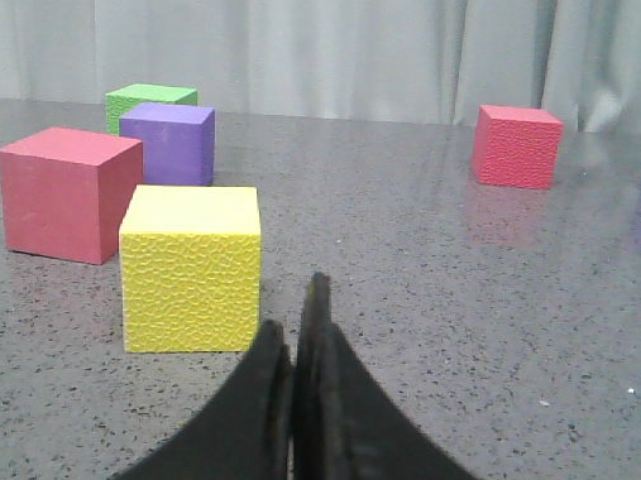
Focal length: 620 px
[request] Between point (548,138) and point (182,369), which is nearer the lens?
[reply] point (182,369)
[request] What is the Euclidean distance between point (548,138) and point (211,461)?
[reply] approximately 20.6 inches
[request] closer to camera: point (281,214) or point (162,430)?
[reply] point (162,430)
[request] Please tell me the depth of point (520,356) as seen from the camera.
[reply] approximately 11.9 inches
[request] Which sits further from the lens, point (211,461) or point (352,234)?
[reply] point (352,234)
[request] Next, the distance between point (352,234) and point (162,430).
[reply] approximately 8.7 inches
